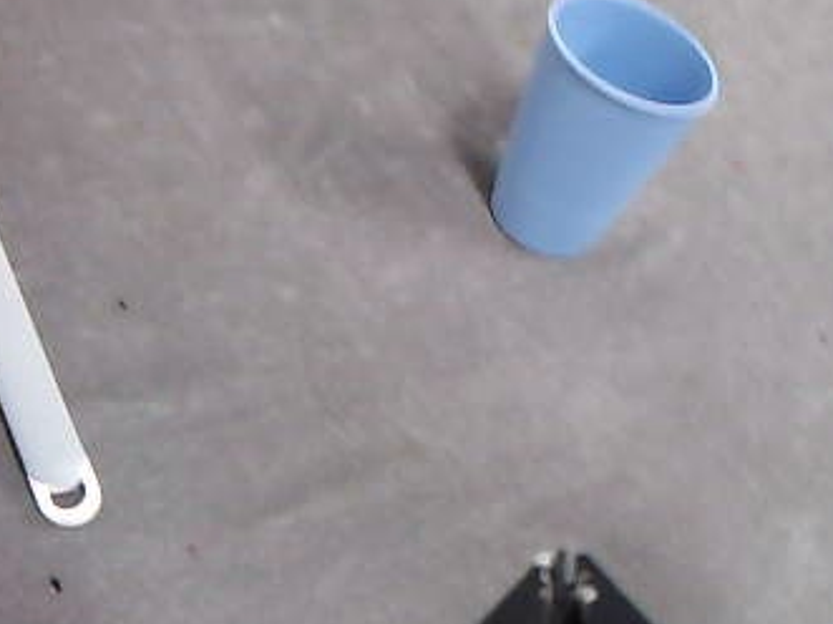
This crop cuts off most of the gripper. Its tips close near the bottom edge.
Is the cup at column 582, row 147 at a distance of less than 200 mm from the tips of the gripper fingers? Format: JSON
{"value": false}
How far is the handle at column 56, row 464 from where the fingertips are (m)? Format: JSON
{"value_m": 0.294}
